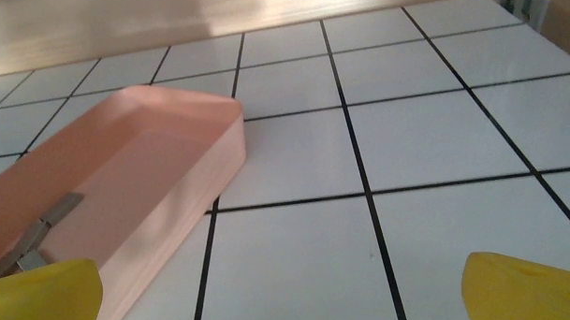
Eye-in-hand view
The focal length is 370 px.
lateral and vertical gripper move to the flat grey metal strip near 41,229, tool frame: 159 millimeters to the left, 95 millimeters down
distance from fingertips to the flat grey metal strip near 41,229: 226 millimeters
